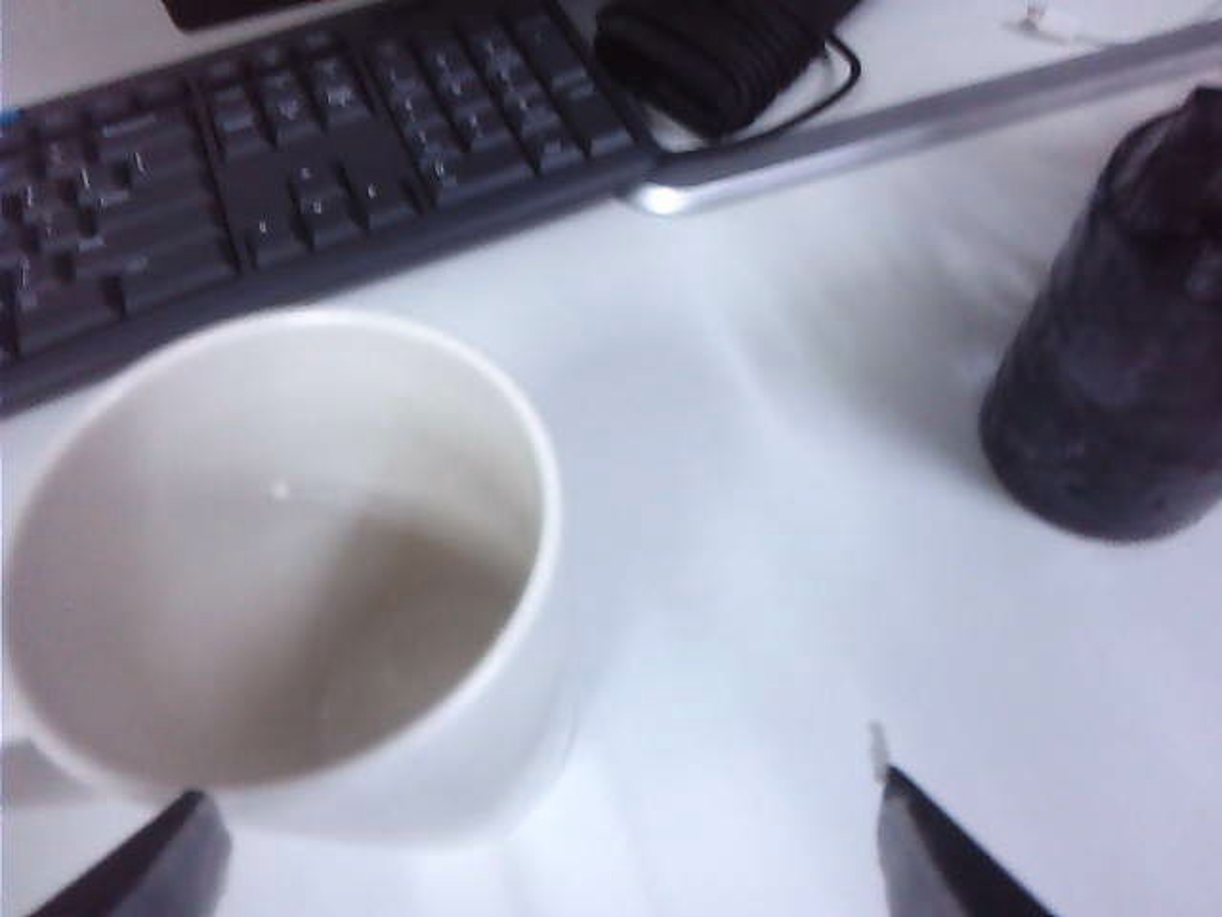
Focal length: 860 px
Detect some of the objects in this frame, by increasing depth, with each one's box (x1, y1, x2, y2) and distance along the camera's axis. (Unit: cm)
- white mug: [4, 309, 569, 842], 19.9 cm
- black cylindrical object: [980, 88, 1222, 541], 22.1 cm
- black computer keyboard: [0, 0, 657, 413], 30.3 cm
- black cable bundle: [596, 0, 861, 139], 32.5 cm

